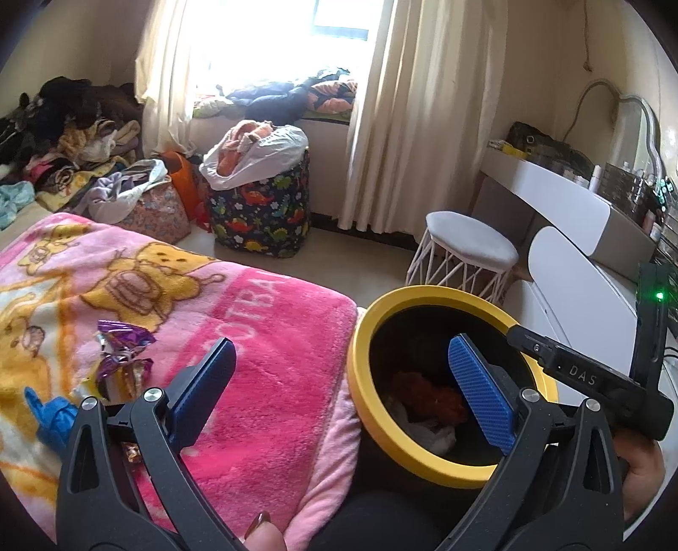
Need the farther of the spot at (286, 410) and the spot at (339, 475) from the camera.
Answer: spot at (286, 410)
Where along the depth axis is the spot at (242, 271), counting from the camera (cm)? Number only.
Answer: 35.9
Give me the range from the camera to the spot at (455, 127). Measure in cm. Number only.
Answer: 98.5
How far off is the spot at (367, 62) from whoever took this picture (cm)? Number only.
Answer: 88.7
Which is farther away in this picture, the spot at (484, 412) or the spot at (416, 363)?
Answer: spot at (416, 363)
